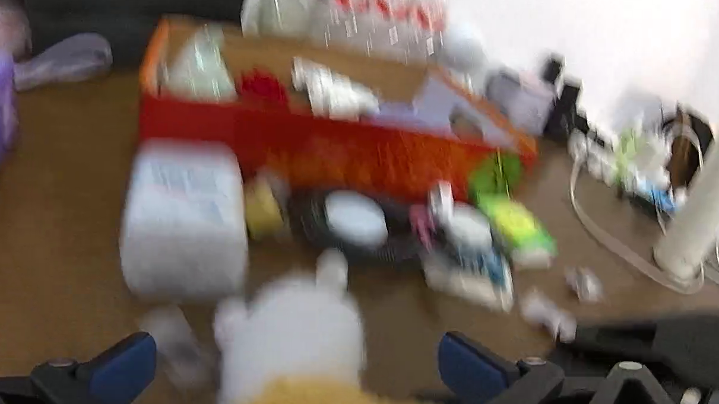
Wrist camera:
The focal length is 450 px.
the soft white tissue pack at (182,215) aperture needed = 61 mm
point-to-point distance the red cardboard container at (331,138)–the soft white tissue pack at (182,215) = 126 mm
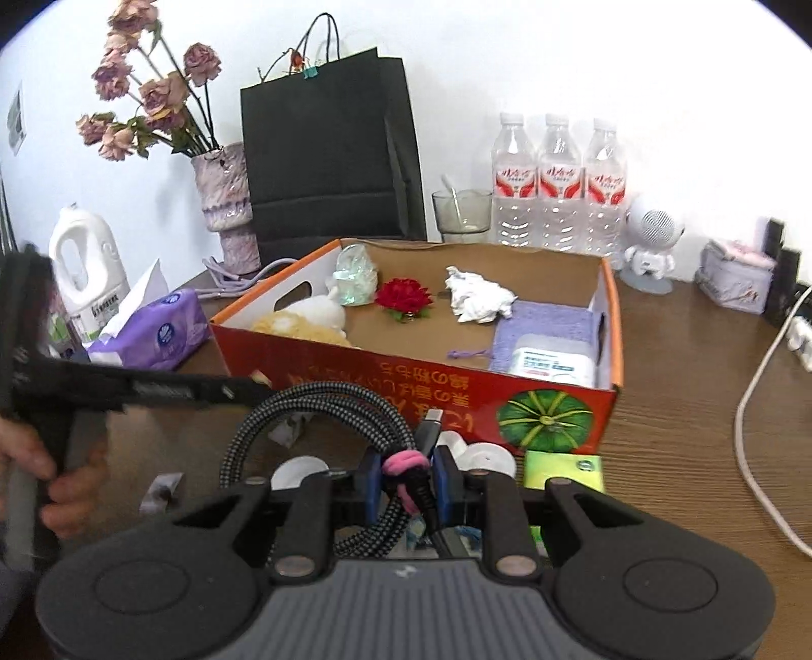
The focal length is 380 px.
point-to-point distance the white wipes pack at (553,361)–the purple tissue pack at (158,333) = 391 mm
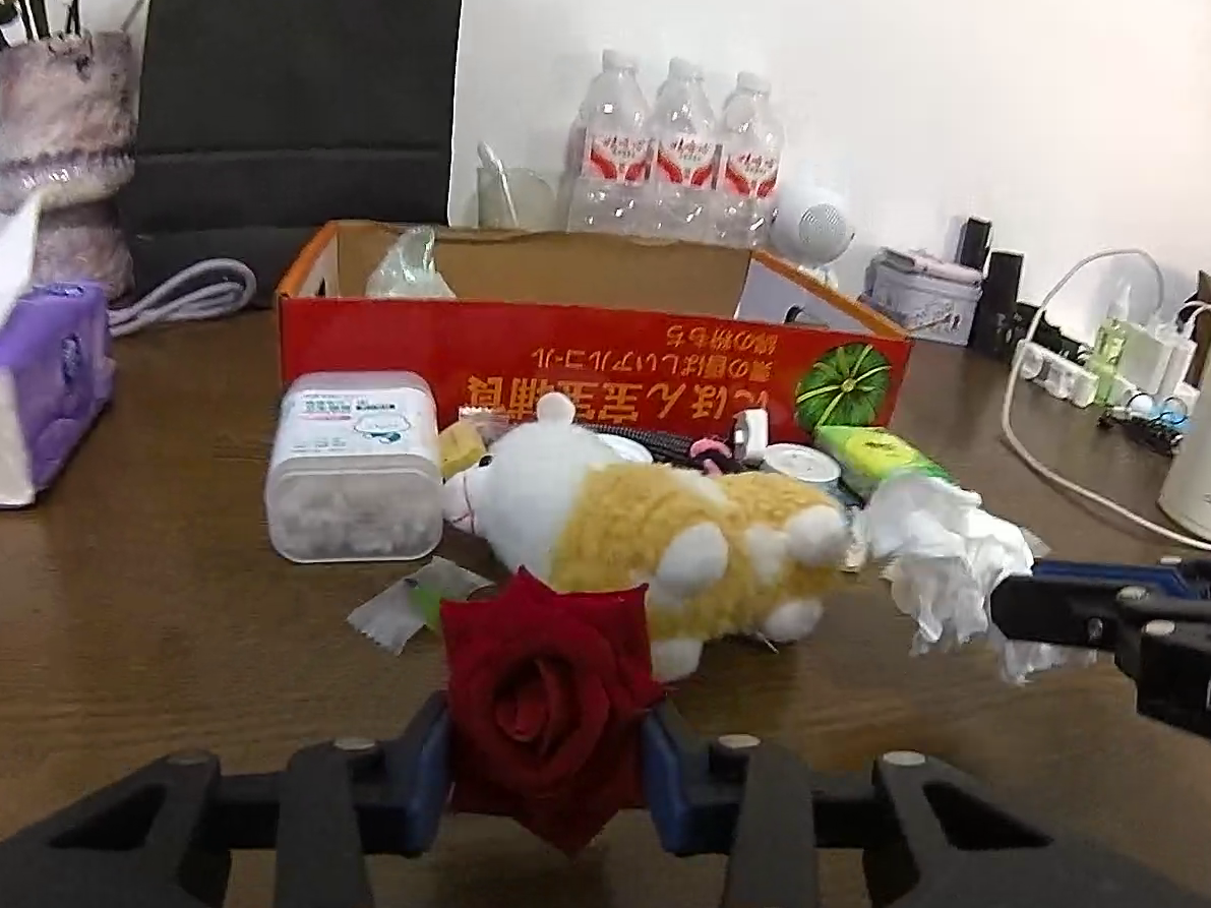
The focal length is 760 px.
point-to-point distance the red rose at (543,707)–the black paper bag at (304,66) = 534 mm
